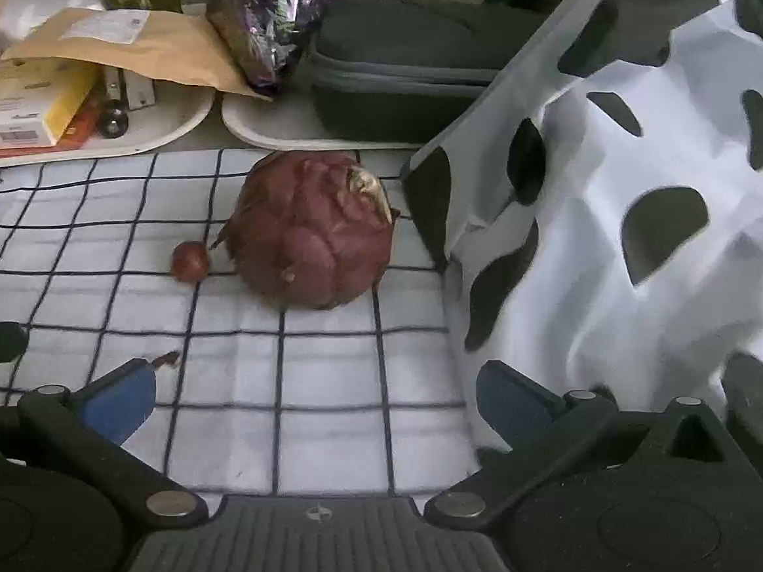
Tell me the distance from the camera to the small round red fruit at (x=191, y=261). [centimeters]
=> Approximately 24.6 cm.
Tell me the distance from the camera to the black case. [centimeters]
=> Approximately 26.9 cm.
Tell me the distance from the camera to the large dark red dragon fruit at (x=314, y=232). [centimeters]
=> Approximately 20.1 cm.
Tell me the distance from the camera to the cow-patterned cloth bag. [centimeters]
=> Approximately 17.6 cm.
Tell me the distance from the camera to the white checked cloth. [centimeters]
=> Approximately 22.0 cm.
